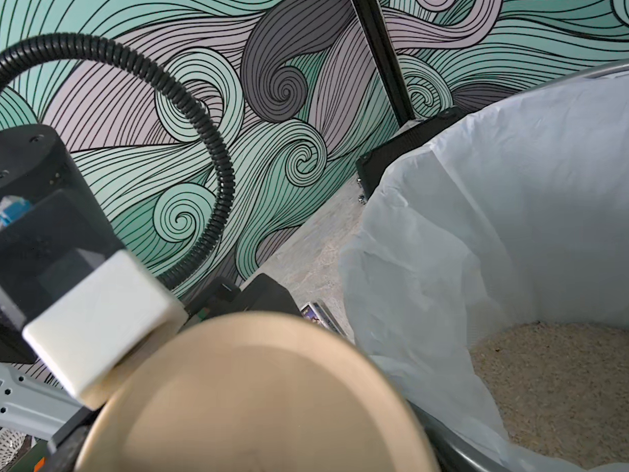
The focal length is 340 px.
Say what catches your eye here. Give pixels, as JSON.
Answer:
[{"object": "jar lid", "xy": [256, 443]}]

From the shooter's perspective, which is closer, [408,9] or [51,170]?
[51,170]

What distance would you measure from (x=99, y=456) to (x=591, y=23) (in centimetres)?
64.8

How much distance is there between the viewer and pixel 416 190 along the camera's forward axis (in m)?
0.295

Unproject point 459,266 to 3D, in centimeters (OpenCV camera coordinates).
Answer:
(11.2, 2.4, 30.0)

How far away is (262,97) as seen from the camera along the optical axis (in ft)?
2.322

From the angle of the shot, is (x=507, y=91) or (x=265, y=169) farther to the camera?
(x=265, y=169)

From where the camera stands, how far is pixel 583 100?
27.9 centimetres

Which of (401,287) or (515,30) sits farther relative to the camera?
(515,30)

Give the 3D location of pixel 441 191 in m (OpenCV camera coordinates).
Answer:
(0.099, -0.033, 0.303)

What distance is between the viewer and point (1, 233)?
0.246 feet

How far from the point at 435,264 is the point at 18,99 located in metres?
0.636

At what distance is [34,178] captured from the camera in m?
0.129

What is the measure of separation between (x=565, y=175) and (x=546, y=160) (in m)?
0.022

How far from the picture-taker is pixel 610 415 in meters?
0.364

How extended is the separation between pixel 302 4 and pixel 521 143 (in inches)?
21.80

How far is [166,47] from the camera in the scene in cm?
58.1

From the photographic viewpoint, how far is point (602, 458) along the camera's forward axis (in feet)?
1.126
